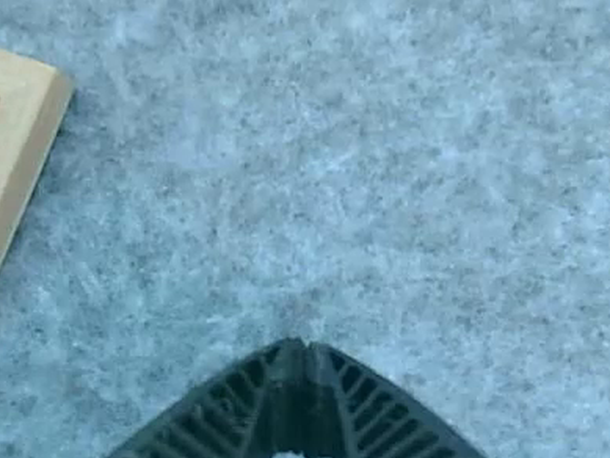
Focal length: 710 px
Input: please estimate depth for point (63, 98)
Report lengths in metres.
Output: Roughly 0.155 metres.
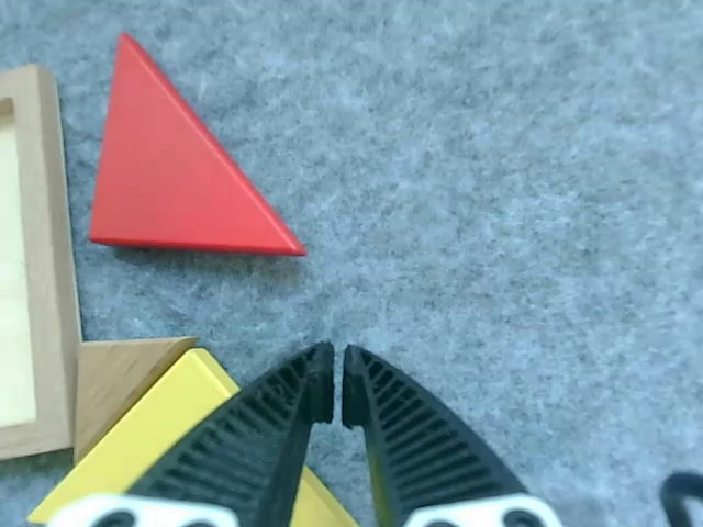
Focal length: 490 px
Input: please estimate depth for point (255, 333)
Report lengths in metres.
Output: Roughly 0.141 metres.
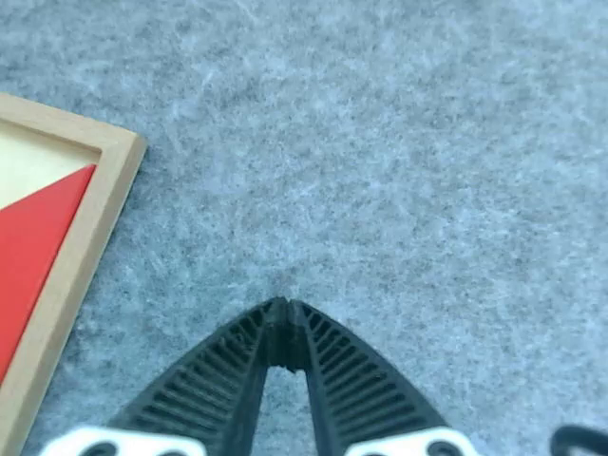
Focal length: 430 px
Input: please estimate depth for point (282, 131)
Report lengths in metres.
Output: Roughly 0.151 metres.
